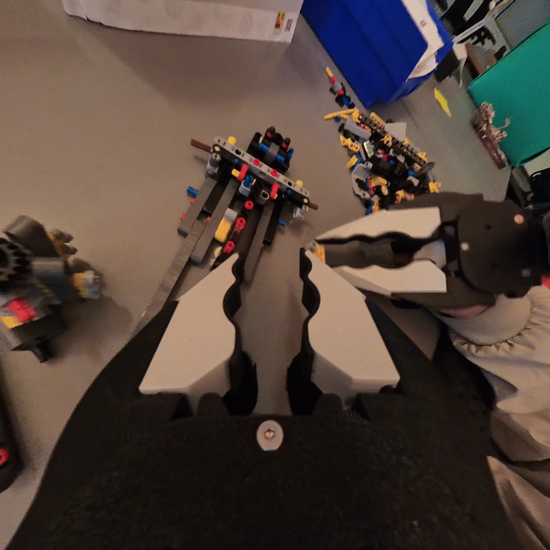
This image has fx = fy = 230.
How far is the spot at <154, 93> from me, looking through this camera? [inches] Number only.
7

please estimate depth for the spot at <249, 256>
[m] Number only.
0.18

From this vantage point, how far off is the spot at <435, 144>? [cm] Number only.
53

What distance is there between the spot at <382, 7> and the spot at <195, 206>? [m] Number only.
0.39

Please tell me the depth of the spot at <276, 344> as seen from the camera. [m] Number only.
0.18

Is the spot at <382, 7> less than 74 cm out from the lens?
yes

